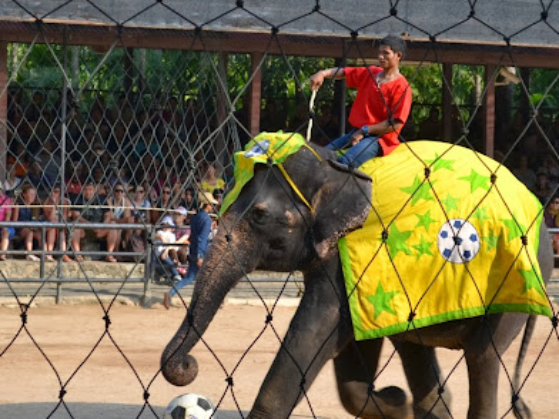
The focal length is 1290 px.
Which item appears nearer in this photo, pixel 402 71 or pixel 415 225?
pixel 415 225

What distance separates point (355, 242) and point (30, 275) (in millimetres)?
6741

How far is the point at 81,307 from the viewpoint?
1103cm

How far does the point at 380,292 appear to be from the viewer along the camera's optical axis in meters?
5.53

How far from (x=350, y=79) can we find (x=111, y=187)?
7.05 metres

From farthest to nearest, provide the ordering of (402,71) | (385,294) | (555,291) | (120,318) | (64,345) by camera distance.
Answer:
(402,71) → (555,291) → (120,318) → (64,345) → (385,294)

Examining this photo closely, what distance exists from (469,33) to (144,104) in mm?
3880

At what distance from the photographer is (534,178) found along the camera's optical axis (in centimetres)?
1483

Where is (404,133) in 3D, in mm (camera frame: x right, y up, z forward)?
(1469, 898, 15129)

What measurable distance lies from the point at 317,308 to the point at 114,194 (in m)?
7.50

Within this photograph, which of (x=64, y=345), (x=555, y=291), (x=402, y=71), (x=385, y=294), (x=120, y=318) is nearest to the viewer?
(x=385, y=294)

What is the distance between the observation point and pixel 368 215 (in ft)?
18.8

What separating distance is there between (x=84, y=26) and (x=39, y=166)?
1.53 meters

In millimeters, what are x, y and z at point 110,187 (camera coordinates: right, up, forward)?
(-1690, 221, 12847)

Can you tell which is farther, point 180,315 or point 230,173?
point 230,173

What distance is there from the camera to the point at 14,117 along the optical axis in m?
14.2

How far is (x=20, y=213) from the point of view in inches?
492

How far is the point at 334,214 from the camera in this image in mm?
5669

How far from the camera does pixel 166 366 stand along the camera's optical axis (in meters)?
5.27

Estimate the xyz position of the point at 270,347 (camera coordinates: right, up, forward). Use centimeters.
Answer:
(-6, -96, 899)

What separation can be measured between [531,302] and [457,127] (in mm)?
10975

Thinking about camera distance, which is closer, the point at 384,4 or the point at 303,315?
the point at 303,315

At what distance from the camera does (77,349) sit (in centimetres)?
858
